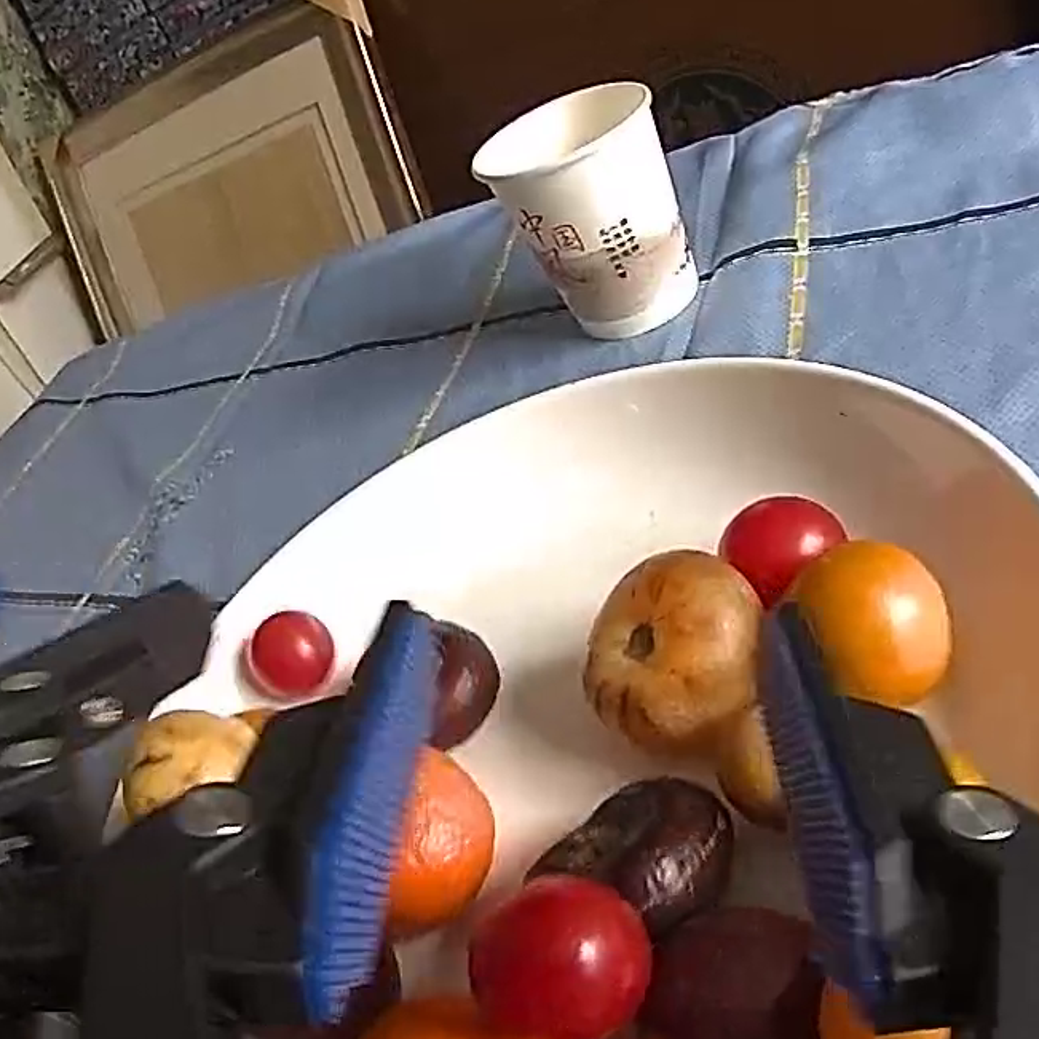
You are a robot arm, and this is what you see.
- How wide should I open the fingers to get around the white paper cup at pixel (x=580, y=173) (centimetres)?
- 5.9 centimetres.
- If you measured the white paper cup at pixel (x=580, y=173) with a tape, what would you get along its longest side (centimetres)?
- 10.2 centimetres.
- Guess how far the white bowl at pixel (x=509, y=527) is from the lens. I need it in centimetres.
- 30.3 centimetres.
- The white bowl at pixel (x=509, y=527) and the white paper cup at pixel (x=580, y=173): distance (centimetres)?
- 12.7 centimetres.
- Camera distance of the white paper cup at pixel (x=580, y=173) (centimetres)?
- 34.3 centimetres.
